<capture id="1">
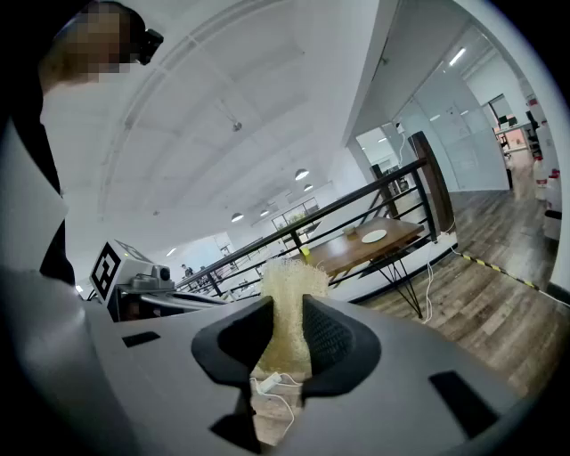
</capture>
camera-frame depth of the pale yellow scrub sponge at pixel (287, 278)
0.11m.
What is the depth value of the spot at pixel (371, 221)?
1.12m.
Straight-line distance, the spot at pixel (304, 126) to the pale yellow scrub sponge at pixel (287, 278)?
4.95m.
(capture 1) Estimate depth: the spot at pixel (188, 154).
2.77m.
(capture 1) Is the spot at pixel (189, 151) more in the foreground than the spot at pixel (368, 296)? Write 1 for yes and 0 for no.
0
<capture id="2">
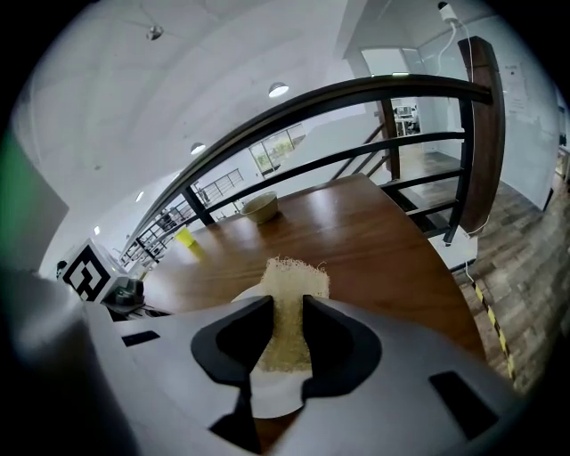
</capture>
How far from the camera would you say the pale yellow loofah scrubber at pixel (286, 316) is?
0.10m.
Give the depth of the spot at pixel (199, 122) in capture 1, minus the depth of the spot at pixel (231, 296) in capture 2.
1.90m.
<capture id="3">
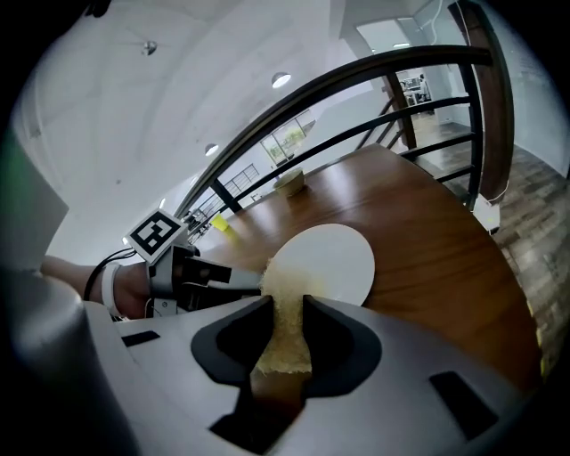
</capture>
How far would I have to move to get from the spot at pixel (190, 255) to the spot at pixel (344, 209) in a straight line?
0.25m.
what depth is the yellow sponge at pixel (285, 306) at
0.10m.
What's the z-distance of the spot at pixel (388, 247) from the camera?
0.14m.
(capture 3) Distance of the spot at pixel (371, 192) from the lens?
0.22m.
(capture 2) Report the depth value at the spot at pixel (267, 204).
0.34m.
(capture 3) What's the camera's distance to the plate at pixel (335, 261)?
0.16m.
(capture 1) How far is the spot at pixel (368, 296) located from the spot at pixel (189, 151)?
4.55m.
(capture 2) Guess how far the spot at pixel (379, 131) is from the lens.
1.49m.
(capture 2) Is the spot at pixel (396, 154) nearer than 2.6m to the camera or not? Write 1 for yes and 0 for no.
1
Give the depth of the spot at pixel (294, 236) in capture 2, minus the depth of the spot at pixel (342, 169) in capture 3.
-0.09m.
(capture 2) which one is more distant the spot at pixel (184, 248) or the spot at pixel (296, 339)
The spot at pixel (184, 248).
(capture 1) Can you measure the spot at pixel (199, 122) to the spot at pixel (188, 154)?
1.02m.
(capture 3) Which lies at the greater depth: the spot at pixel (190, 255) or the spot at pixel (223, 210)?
The spot at pixel (223, 210).
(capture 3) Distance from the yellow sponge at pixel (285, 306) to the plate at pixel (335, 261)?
0.09m.
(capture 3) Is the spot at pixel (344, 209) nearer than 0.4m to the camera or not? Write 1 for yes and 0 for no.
1
